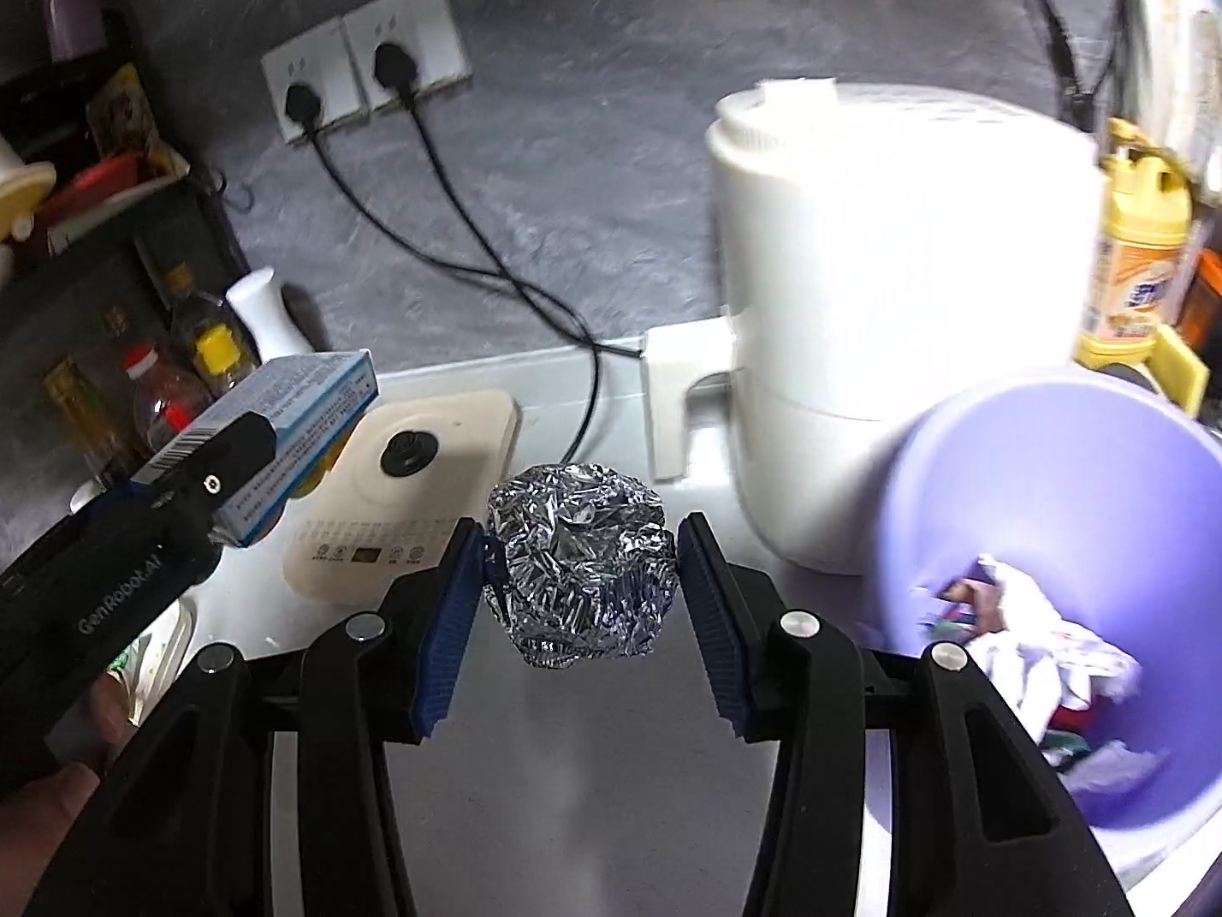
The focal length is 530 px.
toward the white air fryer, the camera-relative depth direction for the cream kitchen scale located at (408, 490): closer
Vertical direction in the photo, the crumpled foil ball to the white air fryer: up.
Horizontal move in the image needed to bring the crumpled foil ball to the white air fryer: right.
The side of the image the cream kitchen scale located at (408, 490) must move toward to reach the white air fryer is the right.
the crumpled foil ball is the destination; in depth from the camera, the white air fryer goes closer
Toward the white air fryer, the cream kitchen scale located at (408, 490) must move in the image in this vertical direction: up.
